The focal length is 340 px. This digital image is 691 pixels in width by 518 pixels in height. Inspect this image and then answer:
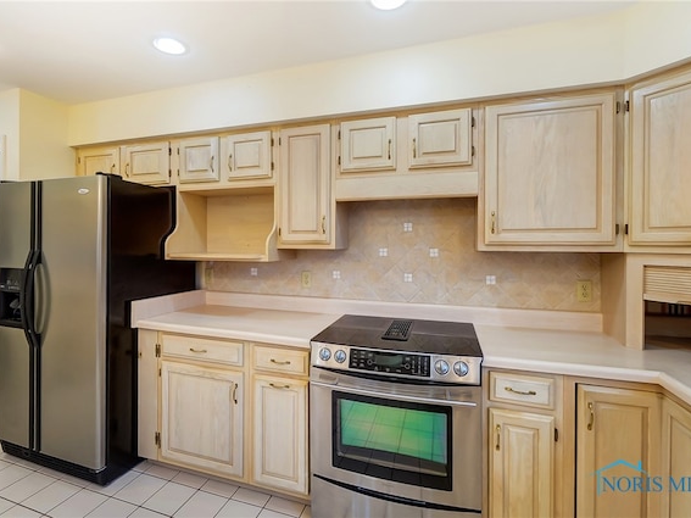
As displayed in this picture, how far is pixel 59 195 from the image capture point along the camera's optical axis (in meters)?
1.97

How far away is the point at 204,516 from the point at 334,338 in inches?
44.9

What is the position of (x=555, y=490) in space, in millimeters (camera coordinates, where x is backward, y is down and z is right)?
(-1480, 989, 892)

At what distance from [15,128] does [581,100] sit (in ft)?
11.5

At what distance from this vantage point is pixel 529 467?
1.50 meters

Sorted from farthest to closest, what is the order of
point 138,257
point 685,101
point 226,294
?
point 226,294 → point 138,257 → point 685,101

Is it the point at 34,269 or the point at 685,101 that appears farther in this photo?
the point at 34,269

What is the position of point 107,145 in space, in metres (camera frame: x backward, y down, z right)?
(-2.56, -0.87, -1.82)

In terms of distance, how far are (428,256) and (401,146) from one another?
72 centimetres

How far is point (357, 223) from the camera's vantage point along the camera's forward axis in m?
2.38

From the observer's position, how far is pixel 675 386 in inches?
49.8

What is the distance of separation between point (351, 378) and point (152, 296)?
150cm

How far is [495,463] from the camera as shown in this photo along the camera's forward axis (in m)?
1.53

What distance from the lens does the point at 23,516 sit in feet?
5.58

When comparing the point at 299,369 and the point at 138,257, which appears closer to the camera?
the point at 299,369

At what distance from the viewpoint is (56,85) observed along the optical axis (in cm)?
228

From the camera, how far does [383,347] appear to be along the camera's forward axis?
5.30ft

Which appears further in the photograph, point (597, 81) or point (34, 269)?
point (34, 269)

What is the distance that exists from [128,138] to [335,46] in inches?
64.6

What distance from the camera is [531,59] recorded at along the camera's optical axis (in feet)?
5.64

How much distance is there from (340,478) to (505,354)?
986 millimetres

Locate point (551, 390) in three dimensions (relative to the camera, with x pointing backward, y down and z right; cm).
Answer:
(-148, 56, 88)

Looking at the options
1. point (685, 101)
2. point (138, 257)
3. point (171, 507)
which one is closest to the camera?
point (685, 101)
